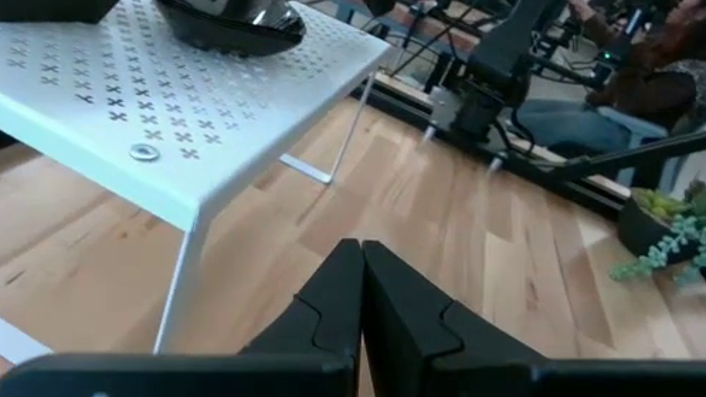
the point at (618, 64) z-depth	68.2 inches
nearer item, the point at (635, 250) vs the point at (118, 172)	The point at (118, 172)
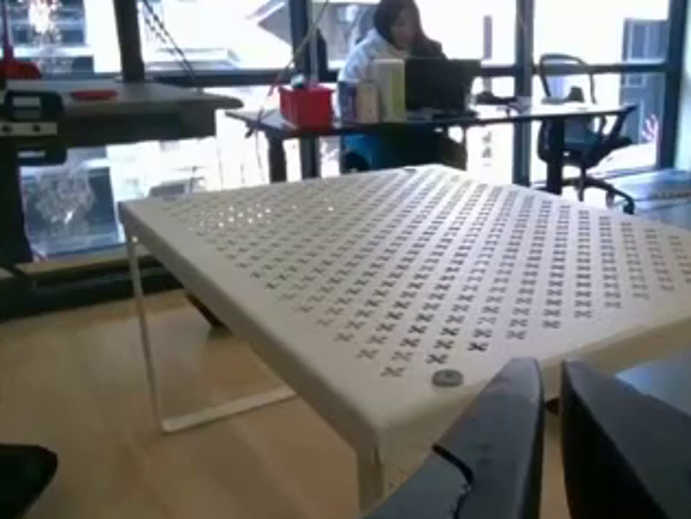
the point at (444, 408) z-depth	7.7 inches
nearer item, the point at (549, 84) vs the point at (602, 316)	The point at (602, 316)
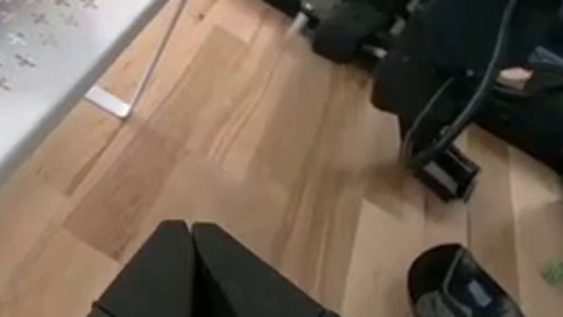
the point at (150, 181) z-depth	16.6 inches
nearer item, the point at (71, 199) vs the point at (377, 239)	The point at (71, 199)
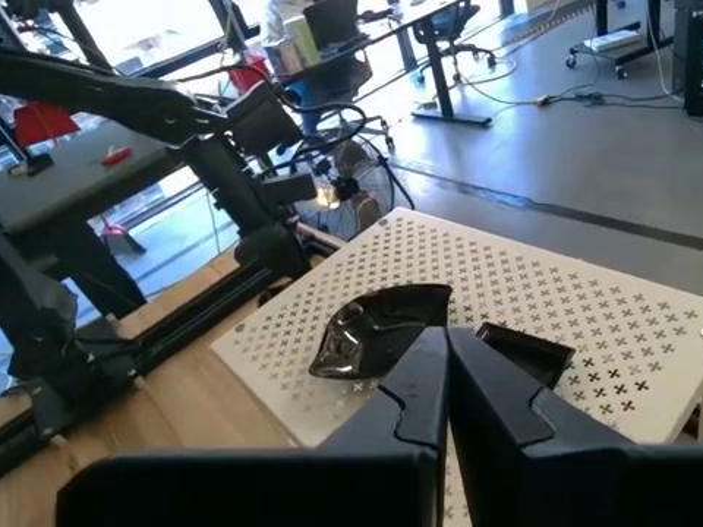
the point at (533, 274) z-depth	13.6 inches
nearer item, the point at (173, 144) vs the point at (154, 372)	The point at (173, 144)
